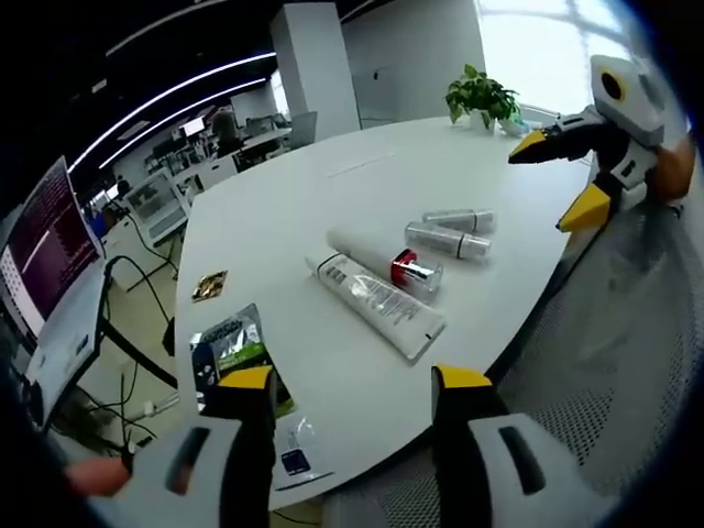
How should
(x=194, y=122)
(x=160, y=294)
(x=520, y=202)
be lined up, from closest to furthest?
(x=520, y=202) → (x=160, y=294) → (x=194, y=122)

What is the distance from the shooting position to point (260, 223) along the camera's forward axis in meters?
0.480

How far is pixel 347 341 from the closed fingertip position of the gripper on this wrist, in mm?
115

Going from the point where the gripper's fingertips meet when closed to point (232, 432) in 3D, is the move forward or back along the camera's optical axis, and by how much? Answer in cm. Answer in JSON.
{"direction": "back", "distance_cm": 7.2}

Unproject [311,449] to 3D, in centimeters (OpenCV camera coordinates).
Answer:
(-3.8, 16.1, 15.2)

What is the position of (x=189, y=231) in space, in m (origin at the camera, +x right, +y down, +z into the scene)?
(-0.498, -0.099, 0.562)

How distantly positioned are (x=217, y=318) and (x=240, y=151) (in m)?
2.278

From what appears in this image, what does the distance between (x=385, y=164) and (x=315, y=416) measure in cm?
63.9

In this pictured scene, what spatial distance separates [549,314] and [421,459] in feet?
0.708

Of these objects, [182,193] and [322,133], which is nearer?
[182,193]

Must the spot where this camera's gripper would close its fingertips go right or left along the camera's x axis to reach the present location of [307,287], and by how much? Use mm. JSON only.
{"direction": "left", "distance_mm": 62}

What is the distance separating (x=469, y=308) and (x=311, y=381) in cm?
18.5

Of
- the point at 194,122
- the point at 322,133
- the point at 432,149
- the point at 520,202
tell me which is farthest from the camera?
the point at 194,122

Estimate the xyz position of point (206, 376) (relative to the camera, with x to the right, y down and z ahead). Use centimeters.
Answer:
(-18.0, 13.5, 21.3)

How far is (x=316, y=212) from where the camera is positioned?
0.463 meters

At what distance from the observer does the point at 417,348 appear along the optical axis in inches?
8.33

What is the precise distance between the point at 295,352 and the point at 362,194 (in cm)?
37.0

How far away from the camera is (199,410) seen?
0.587ft

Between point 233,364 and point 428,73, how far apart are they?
316.5 cm

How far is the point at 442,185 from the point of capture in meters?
0.475

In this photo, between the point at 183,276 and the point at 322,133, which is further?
the point at 322,133

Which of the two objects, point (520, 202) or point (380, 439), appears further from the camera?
point (520, 202)

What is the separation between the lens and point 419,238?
1.032 ft

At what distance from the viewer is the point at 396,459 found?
0.468ft

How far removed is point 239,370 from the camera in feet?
0.720

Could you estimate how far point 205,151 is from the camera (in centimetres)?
238.4

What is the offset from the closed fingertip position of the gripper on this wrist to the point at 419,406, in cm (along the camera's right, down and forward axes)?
(5.8, 7.4, 4.7)
